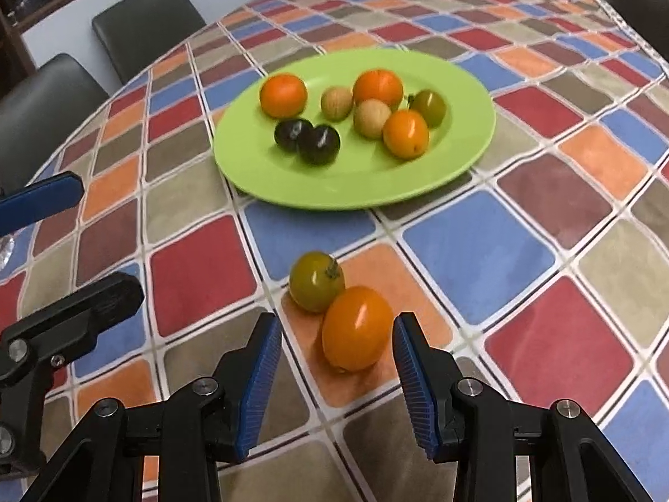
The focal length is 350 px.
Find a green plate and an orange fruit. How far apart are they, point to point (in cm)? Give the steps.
Green plate: pixel (364, 177), depth: about 20.9 cm
Orange fruit: pixel (357, 323), depth: about 13.6 cm
Offset in the image plane: about 7.0 cm
Depth offset = 20.9 - 13.6 = 7.3 cm
Distance = sqrt(offset in the image plane^2 + depth offset^2) = sqrt(7.0^2 + 7.3^2) = 10.1 cm
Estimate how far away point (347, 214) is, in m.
0.209
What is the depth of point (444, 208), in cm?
20.1
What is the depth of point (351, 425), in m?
0.133
